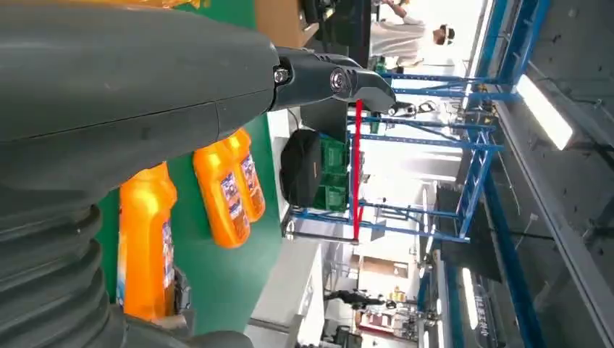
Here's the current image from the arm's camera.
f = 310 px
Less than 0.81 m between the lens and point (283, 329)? no
